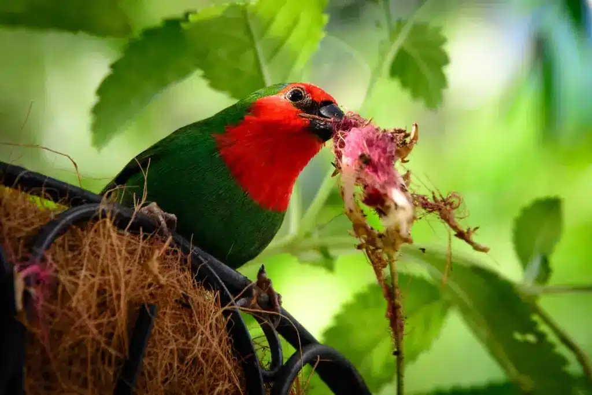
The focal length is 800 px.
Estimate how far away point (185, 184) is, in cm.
26.2
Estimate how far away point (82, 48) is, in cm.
34.5
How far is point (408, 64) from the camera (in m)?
0.37
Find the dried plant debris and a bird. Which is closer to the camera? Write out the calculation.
Dried plant debris: at (390, 204), depth ≈ 19.2 cm
Bird: at (232, 169), depth ≈ 26.9 cm
Depths: 19.2 < 26.9
Closer to the camera: dried plant debris
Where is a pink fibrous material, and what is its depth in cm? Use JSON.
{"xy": [376, 171], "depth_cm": 19.7}
